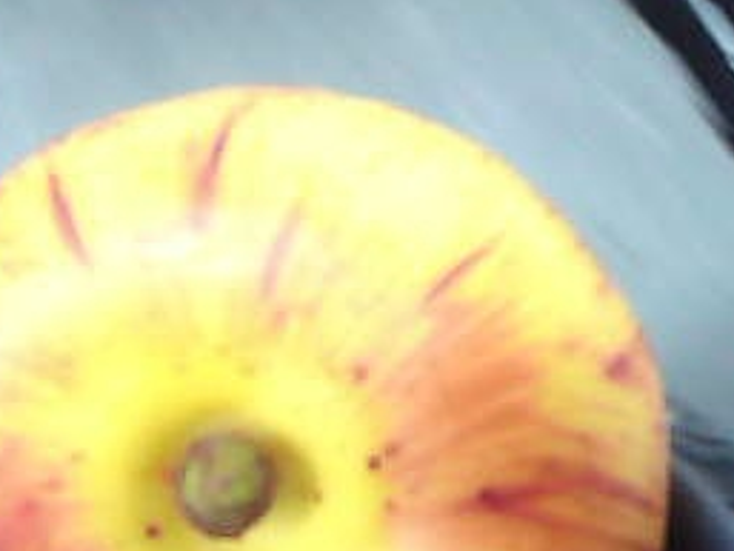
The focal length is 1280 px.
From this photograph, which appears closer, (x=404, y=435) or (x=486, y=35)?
(x=404, y=435)

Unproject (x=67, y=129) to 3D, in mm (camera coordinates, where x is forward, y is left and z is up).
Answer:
(350, 83, 40)

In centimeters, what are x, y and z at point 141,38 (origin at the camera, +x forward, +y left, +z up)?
(35.8, 6.4, 6.7)

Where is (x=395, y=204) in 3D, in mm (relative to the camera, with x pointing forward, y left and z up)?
(99, -2, 5)

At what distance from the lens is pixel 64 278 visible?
0.316 feet

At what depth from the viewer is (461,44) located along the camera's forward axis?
365 millimetres

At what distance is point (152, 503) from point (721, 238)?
0.944ft

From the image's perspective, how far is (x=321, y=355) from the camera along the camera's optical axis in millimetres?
96

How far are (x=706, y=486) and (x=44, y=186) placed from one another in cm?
6.0

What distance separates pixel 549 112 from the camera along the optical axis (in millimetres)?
363

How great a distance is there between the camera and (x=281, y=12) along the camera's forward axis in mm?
363

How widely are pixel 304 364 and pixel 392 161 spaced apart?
1.8 cm

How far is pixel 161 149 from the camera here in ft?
0.336

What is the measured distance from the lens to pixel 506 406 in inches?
3.81

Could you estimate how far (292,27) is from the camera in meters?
0.363

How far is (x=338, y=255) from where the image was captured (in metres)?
0.097

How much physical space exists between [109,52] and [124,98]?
1.5cm

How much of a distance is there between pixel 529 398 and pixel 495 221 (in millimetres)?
14

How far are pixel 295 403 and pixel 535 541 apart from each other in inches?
0.78

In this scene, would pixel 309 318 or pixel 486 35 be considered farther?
pixel 486 35

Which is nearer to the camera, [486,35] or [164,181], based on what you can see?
[164,181]
